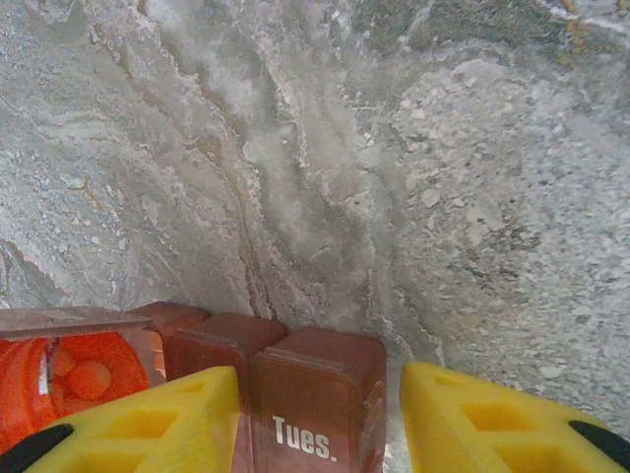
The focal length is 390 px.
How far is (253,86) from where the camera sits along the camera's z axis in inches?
4.13

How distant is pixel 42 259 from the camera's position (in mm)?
167

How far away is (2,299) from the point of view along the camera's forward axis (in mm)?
189

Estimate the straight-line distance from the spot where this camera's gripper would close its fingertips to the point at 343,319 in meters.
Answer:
0.018

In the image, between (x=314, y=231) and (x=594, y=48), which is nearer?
(x=594, y=48)

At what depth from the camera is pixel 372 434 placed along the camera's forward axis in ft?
0.299

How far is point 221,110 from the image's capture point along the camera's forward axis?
4.37 inches

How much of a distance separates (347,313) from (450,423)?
0.043 meters

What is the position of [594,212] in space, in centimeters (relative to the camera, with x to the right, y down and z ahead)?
(5.5, -0.5, 7.5)

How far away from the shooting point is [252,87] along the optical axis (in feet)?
0.345

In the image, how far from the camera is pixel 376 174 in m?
0.093

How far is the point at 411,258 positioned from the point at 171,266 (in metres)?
0.082

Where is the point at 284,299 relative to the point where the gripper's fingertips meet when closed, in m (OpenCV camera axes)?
(-0.010, -0.017, 0.018)

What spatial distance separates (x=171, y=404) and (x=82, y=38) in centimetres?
13.0

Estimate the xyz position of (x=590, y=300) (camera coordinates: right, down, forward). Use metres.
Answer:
(0.056, 0.013, 0.077)

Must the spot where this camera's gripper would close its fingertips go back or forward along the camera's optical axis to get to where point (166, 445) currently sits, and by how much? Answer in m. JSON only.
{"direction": "back", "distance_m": 0.035}

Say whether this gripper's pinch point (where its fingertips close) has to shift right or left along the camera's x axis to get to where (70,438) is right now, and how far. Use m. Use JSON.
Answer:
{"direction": "left", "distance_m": 0.040}

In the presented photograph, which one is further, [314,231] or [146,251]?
[146,251]

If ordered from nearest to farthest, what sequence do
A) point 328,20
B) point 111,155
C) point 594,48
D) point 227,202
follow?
point 594,48, point 328,20, point 227,202, point 111,155

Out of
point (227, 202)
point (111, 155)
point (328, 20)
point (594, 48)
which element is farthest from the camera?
point (111, 155)

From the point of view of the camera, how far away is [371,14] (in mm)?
88

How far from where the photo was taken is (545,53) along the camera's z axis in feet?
0.244

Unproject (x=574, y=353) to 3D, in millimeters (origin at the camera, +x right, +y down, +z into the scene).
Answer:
(54, 24, 80)

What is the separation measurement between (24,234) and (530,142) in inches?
7.78

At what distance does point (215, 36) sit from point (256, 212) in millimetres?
51

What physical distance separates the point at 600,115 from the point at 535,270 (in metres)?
0.032
